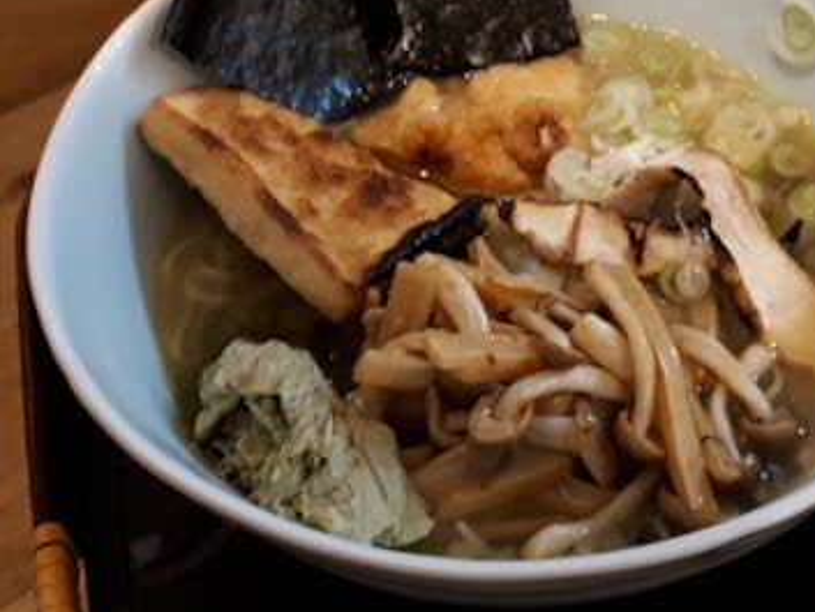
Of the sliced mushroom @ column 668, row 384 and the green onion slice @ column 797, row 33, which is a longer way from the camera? green onion slice
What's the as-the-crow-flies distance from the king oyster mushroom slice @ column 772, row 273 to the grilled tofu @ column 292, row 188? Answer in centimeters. 9.9
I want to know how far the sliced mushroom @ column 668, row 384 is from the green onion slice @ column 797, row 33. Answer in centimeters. 10.6
